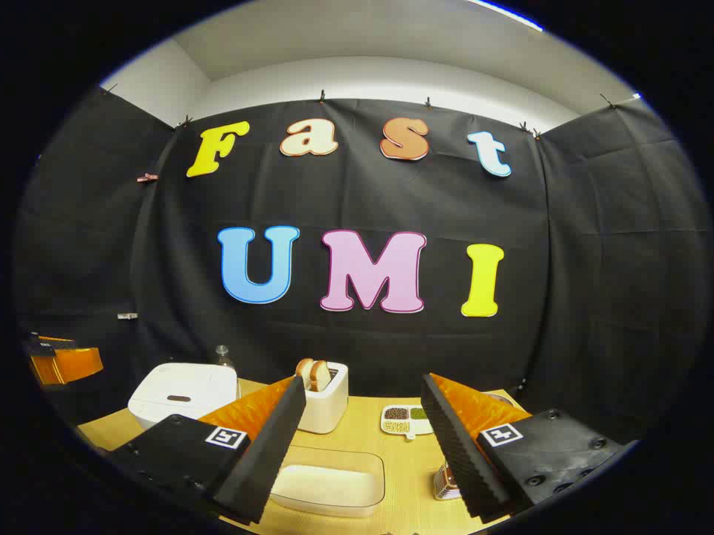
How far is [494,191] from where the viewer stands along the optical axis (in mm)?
817

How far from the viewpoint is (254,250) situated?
799 millimetres

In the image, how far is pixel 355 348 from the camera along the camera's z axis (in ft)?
2.589

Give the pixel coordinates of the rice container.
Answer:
(328, 484)

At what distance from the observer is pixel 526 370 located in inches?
30.60

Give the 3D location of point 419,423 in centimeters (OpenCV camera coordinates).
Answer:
(16.4, 47.5, 49.2)

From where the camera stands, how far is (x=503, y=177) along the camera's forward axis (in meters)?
0.823

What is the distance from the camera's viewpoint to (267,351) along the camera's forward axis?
2.586 ft

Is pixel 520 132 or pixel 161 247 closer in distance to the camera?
pixel 161 247

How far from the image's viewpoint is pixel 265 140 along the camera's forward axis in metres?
0.822

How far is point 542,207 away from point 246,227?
126.1cm

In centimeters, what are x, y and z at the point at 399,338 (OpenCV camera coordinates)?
(14.6, 28.1, 79.0)

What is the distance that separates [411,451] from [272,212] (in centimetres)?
93.7

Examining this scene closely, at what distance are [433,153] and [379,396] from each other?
3.613ft

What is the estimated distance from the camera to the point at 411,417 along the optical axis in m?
0.526

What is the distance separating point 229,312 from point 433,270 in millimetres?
769
